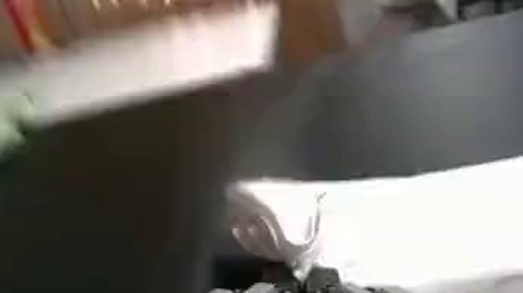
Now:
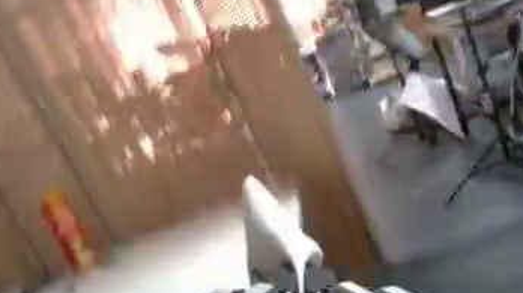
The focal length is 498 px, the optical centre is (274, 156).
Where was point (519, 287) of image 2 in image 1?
[498, 59]
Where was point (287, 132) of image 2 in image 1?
out of view
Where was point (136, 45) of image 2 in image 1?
out of view
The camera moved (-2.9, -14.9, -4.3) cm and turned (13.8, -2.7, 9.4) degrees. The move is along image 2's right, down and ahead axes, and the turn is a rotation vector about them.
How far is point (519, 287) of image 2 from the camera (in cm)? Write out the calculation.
Same point in image 1: (498, 59)
Lens distortion: small
Without the rotation = (498, 59) rotated by (-13.8, 2.7, -9.4) degrees = (511, 142)
Shift in y = 142 - 287 = -145 px
Pixels from centre = 142 - 156 = -14 px
Depth = (focal length × move down - pixels from centre × move ahead) / shift = (498 × (-14.9) - (-14) × (-4.3)) / (-145) = (-7420.2 - 60.2) / (-145) = -7480.4 / (-145) = 51.6 cm
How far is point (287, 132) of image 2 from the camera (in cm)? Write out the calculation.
Same point in image 1: out of view, so can't triangulate
Depth ≈ 118.5 cm
